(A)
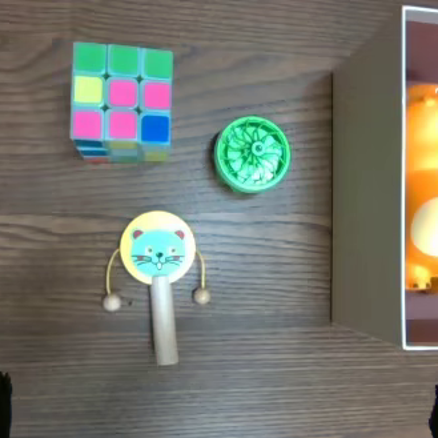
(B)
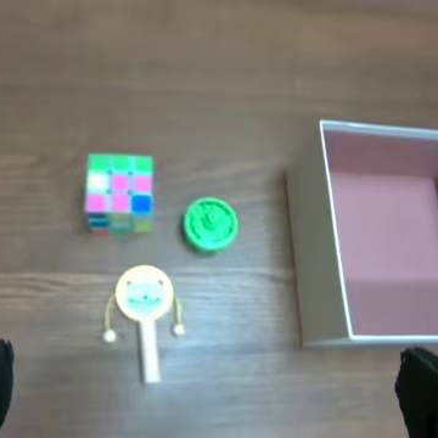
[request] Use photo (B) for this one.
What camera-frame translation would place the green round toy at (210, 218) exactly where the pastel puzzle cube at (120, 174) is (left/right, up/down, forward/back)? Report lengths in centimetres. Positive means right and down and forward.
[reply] [-7.8, -3.8, -3.7]
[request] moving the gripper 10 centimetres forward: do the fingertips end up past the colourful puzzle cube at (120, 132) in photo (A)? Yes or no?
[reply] no
